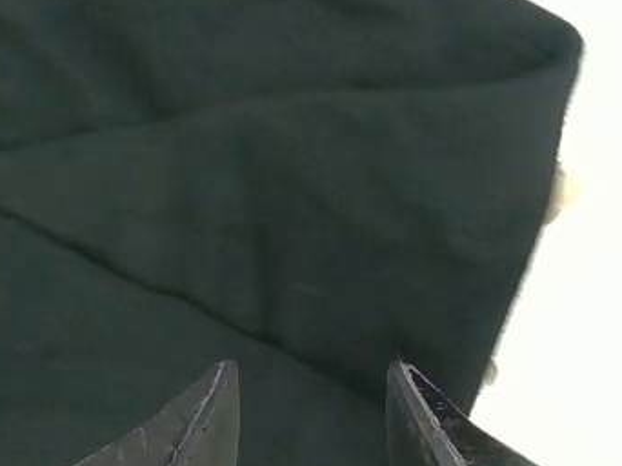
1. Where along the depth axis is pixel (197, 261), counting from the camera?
18.7 centimetres
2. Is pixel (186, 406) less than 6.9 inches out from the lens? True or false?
True
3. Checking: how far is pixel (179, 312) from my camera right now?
19.0 centimetres
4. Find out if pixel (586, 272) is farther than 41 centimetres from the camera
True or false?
False
